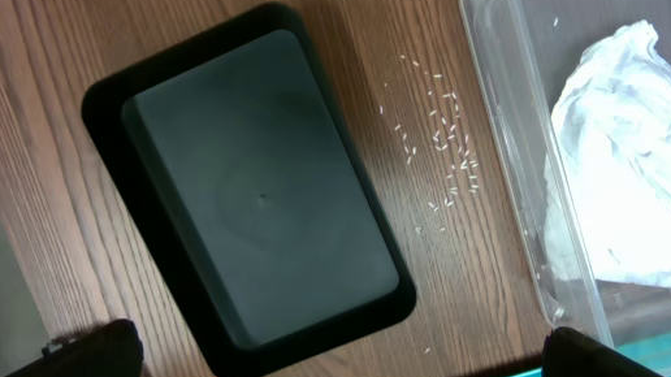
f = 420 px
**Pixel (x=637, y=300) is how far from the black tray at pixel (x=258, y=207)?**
Approximately 35.1 centimeters.

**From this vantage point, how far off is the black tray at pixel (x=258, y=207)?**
About 37.6 centimeters.

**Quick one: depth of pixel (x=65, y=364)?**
Depth: 7.1 centimeters.

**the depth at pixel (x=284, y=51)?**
It's roughly 35.5 centimeters from the lens.

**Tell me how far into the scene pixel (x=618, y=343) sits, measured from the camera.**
Maybe 37.3 centimeters.

